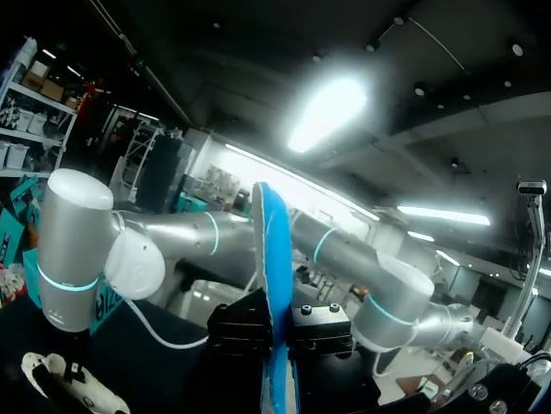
### How much distance separates the camera from the point at (237, 151)?
[1] 3.49 m
[2] 5.99 m
2

### Find the depth of the point at (185, 111).
[1] 21.47 m
[2] 4.76 m
[3] 12.99 m
[4] 7.86 m
2

### quick q: the point at (174, 115) under 3 m from the cam?
[1] No
[2] Yes
1

### distance camera the point at (341, 206)
[1] 5.94 m
[2] 10.73 m
[3] 3.29 m
1

### the point at (137, 126) or the point at (369, 340) nearer to camera
[1] the point at (137, 126)
[2] the point at (369, 340)
2

### What depth does the camera see the point at (172, 90) at?
[1] 2.02 m
[2] 3.61 m
[3] 6.44 m
2

